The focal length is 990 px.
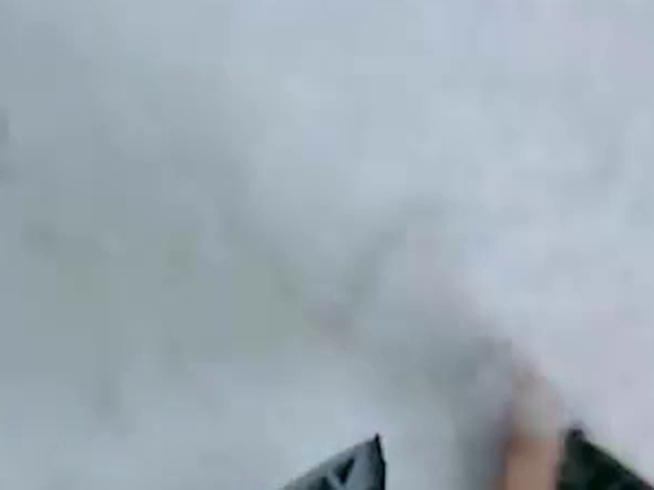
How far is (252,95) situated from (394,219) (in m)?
0.026

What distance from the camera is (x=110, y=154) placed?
141mm

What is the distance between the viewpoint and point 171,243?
5.60 inches

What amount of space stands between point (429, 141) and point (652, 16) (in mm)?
35

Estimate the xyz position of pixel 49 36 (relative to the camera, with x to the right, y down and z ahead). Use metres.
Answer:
(-0.037, -0.028, 0.140)

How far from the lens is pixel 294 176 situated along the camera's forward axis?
0.457 ft

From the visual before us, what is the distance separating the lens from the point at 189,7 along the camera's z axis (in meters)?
0.138

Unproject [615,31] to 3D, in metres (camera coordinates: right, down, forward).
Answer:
(0.039, -0.029, 0.133)

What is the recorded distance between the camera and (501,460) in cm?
14.2

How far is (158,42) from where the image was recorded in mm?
139

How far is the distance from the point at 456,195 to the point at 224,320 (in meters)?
0.038

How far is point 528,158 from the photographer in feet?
0.447

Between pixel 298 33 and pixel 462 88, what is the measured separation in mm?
23

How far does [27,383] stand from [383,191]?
0.191 ft

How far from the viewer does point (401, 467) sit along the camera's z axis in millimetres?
144

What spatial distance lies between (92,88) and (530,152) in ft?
0.198

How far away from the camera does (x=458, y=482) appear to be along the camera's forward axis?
144mm

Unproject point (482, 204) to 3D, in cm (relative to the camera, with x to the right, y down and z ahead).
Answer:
(2.2, -0.6, 13.8)
